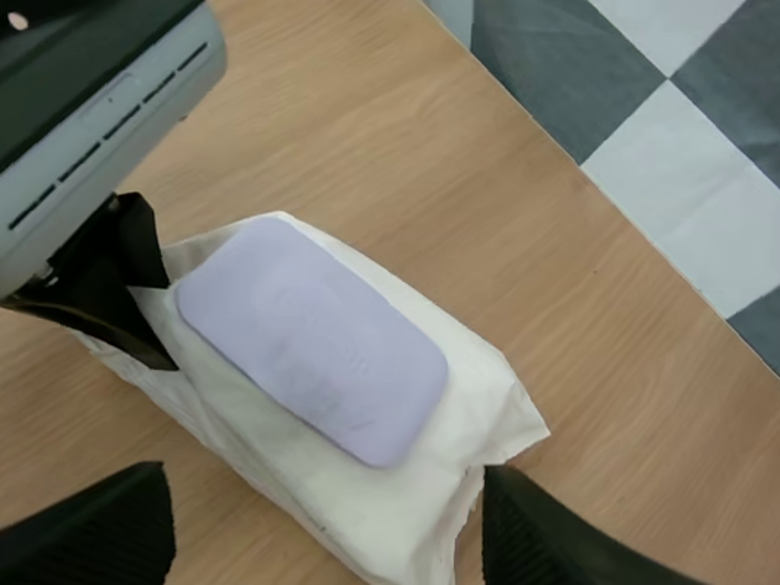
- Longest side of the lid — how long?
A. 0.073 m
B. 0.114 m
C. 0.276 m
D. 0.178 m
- B
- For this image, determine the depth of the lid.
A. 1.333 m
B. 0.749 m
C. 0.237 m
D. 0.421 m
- C
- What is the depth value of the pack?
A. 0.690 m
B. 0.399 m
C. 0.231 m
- C
